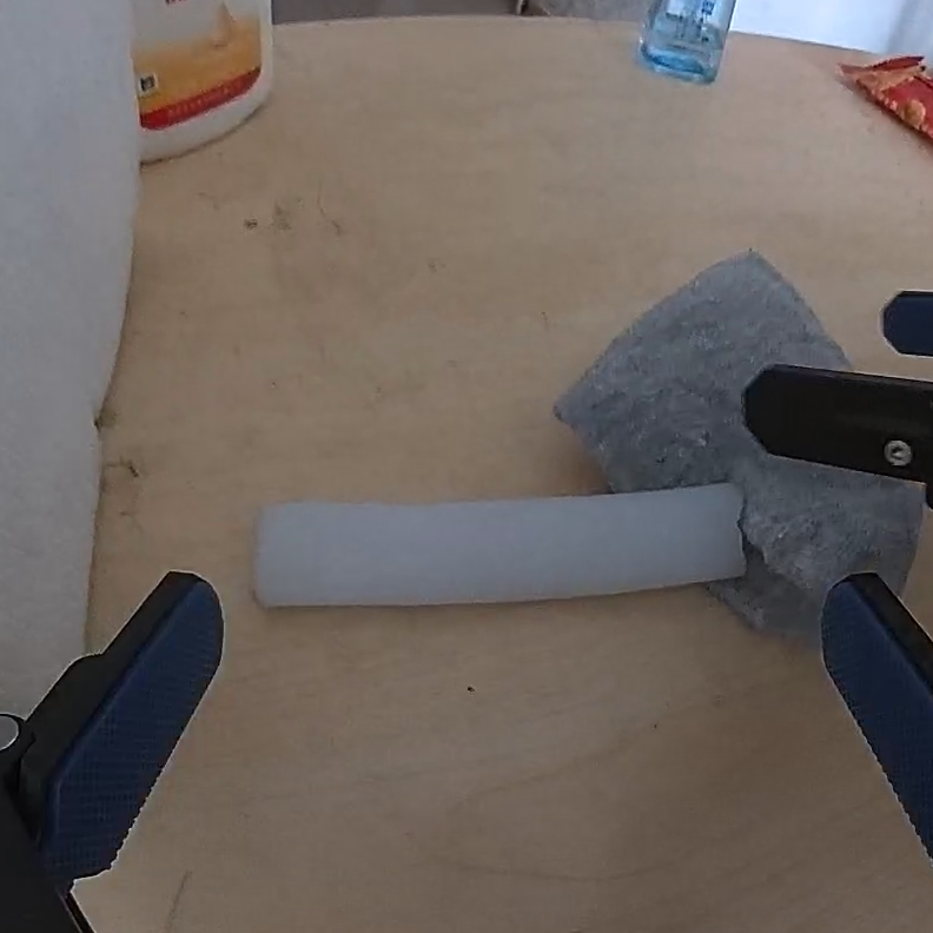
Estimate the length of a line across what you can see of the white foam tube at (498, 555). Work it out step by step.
Real size ≈ 2.3 cm
Endpoints: (496, 500), (501, 603)
Size in the image = √((501 - 496)² + (603 - 500)²) = 103 px
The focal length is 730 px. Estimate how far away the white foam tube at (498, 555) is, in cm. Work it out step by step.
Depth = focal length × real size / size in the image = 730 × 2.3 / 103 = 16.3 cm
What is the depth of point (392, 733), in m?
0.130
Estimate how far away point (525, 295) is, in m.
0.219
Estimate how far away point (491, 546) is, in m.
0.152
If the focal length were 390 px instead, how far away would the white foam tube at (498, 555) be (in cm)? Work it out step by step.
Depth = focal length × real size / size in the image = 390 × 2.3 / 103 = 8.7 cm
